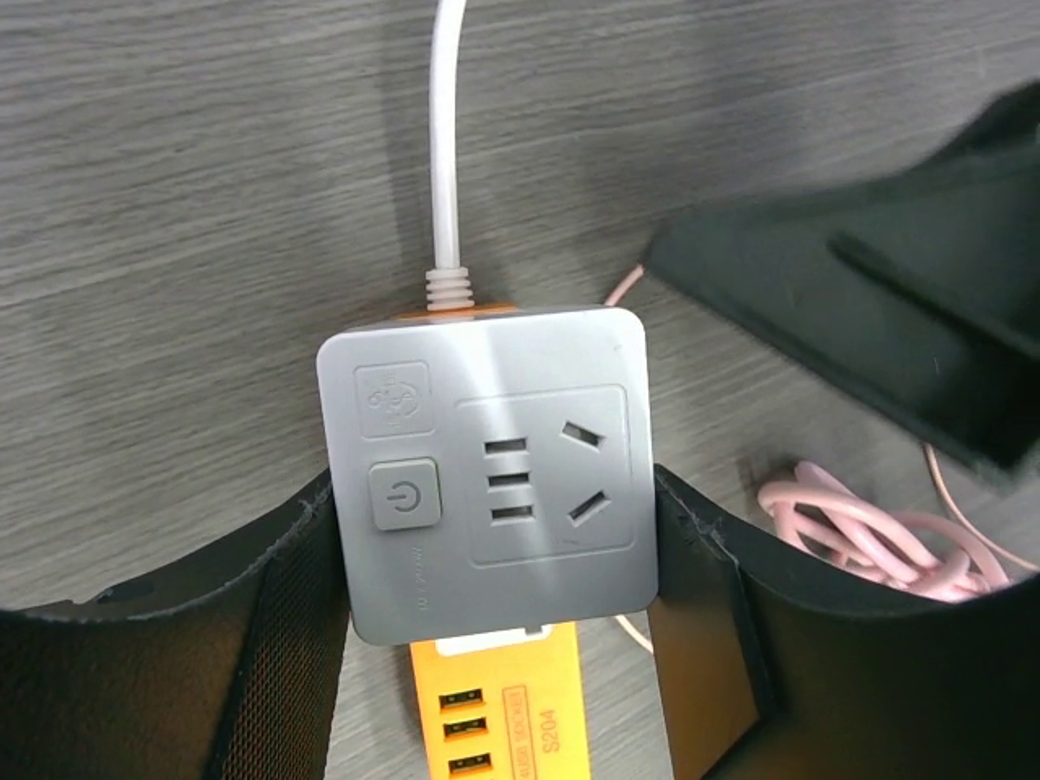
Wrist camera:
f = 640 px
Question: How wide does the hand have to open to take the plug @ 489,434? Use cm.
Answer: 5.8

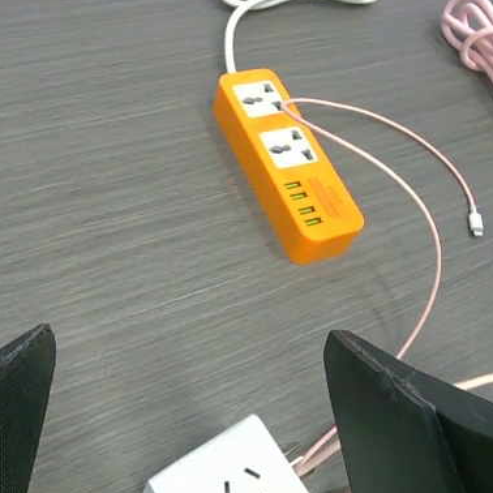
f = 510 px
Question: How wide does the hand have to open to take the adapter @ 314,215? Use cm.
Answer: 5.6

